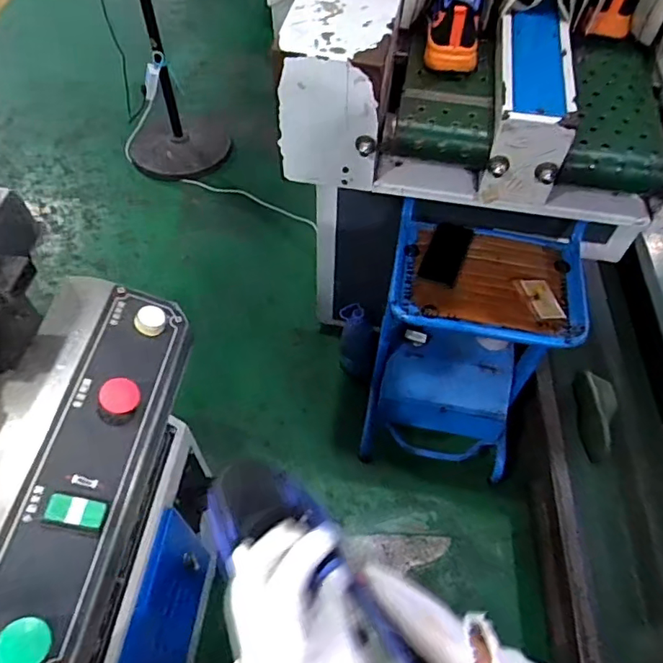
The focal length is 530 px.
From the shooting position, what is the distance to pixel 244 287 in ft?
5.80

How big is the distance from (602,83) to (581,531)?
2.906 feet

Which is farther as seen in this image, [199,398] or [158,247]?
[158,247]

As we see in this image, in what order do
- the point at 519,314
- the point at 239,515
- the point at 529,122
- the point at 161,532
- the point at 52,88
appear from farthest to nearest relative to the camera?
the point at 52,88, the point at 519,314, the point at 161,532, the point at 529,122, the point at 239,515

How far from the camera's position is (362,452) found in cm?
145.1

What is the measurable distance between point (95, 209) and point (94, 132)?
0.48 metres

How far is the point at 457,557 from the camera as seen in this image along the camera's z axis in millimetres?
1279

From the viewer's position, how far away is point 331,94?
0.72 metres

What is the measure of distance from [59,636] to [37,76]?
2.58m

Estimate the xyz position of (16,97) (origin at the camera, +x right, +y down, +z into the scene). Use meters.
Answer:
(-1.354, -1.006, 2.277)

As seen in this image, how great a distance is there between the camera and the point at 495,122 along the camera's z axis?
743 millimetres

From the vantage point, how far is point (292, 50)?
681 mm

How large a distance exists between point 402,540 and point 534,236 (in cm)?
80.5

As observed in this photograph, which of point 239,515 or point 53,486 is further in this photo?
point 53,486

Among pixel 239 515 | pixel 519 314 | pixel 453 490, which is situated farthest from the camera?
pixel 453 490

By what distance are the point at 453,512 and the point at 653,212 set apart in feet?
2.90

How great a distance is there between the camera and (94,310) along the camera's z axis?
0.62m

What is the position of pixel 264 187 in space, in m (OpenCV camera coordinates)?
(-0.253, -0.540, 1.988)

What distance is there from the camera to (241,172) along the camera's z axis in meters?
2.05

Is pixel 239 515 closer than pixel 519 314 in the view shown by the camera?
Yes

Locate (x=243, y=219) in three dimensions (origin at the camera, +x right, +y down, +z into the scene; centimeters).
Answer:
(-32.0, -40.9, 193.3)

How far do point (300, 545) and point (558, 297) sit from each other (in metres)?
0.83

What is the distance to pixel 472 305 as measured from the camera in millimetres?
1018
